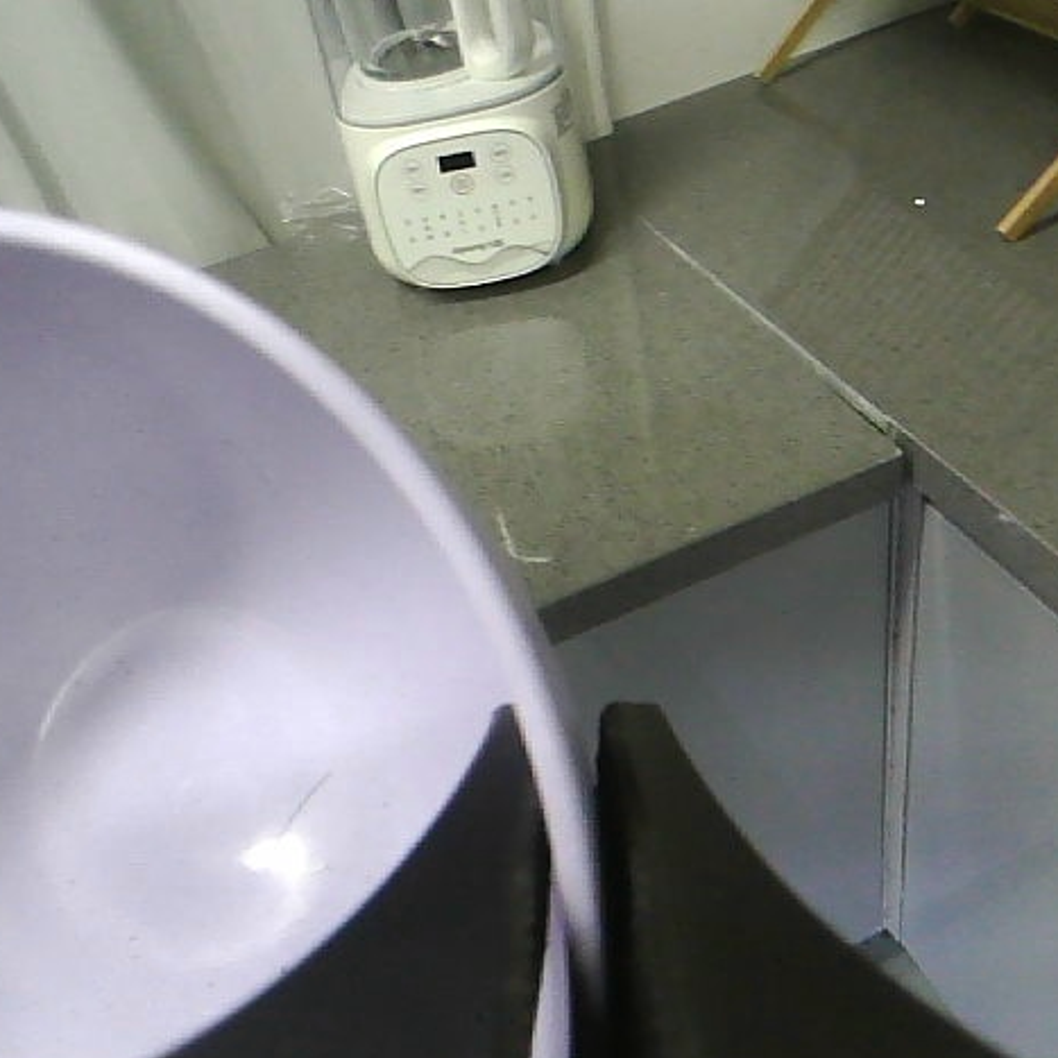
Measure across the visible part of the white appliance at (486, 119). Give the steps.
Physical span ~ 19.0 cm
Edge pixels: (348, 153), (573, 99)
Span in pixels = sqrt((573 - 348)**2 + (153 - 99)**2) = 231 px
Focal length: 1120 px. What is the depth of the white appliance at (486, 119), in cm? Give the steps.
Depth = focal length * physical span / span in pixels = 1120 * 19.0 / 231 = 92.1 cm
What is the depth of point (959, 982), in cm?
108.2
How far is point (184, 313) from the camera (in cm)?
13.3
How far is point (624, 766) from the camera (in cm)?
10.0
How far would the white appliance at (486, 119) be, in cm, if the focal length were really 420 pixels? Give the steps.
Depth = focal length * physical span / span in pixels = 420 * 19.0 / 231 = 34.5 cm
